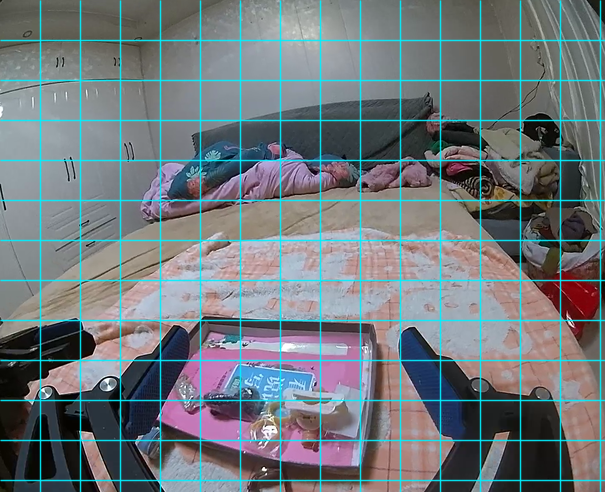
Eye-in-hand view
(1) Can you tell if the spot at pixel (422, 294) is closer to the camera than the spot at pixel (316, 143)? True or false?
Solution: True
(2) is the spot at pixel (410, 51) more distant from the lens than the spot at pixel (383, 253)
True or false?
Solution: True
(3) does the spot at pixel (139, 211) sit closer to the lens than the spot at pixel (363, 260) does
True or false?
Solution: False
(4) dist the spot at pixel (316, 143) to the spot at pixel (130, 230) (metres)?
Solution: 2.05
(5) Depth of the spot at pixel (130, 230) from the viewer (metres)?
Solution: 2.30
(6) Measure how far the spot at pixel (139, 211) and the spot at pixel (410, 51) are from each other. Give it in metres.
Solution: 3.08
